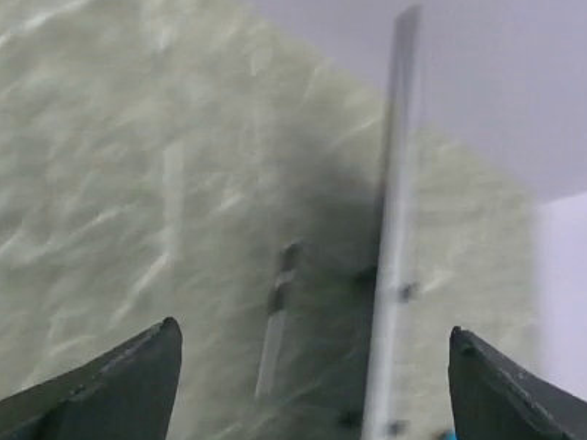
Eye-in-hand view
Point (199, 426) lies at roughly 44 centimetres from the camera.
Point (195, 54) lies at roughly 52 centimetres from the camera.
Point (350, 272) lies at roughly 60 centimetres from the camera.
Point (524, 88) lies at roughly 67 centimetres from the camera.
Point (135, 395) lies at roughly 12 centimetres from the camera.
